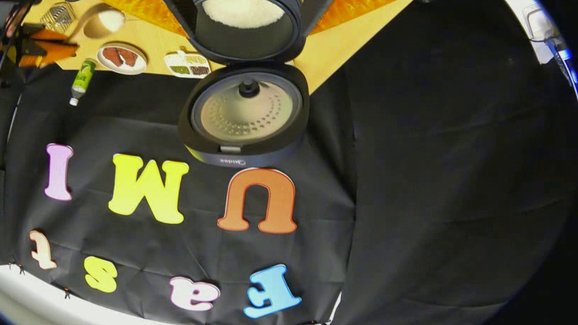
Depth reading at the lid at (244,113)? About 34.6 cm
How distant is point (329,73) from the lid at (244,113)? About 42.7 cm
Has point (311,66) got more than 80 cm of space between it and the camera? No
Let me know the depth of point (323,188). About 89.5 cm
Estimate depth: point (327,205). About 89.6 cm
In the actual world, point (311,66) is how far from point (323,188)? About 52.1 cm
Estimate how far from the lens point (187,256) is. About 75.1 cm
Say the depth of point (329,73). About 64.9 cm
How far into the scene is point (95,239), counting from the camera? About 63.5 cm
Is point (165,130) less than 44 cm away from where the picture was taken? No
